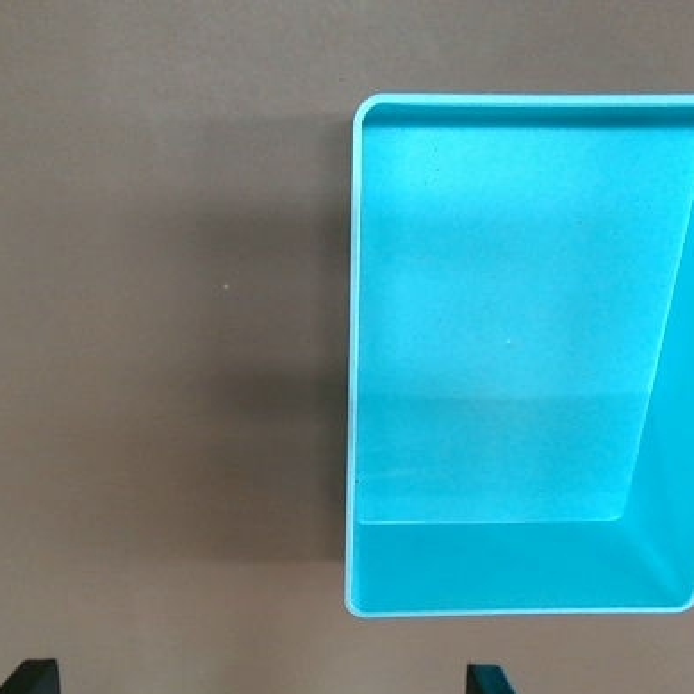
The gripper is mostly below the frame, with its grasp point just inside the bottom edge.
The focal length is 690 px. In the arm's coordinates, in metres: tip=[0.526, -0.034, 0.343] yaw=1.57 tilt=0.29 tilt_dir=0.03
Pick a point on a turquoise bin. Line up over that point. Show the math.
Turquoise bin: at (573, 263)
Where the gripper would land: (288, 318)
Offset right in the picture: about 0.193 m
Offset up in the picture: about 0.036 m
Picture right, in the arm's axes = (cos(yaw), sin(yaw)) = (cos(1.57), sin(1.57)) = (0.001, 1.000)
Picture up, in the arm's axes = (-sin(yaw), cos(yaw)) = (-1.000, 0.001)
Move = offset right * picture right + offset up * picture up = 0.193 * (0.001, 1.000) + 0.036 * (-1.000, 0.001) = (-0.036, 0.193) m
Target = tip + move = (0.526, -0.034) + (-0.036, 0.193) = (0.490, 0.159) m
Distance to move = sqrt((-0.036)^2 + 0.193^2) = 0.196 m
Lined up before the move (within 0.02 m)? 0.196 >= 0.02, so no
